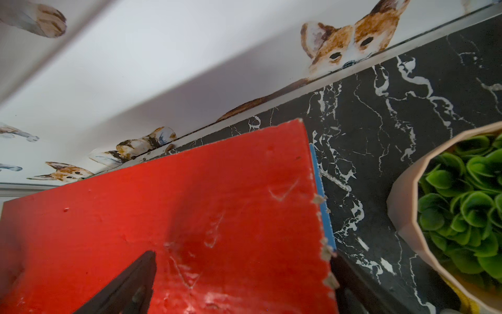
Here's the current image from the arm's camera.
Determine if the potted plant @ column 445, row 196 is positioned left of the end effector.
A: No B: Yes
A
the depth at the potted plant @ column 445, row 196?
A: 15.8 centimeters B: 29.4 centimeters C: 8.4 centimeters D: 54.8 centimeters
A
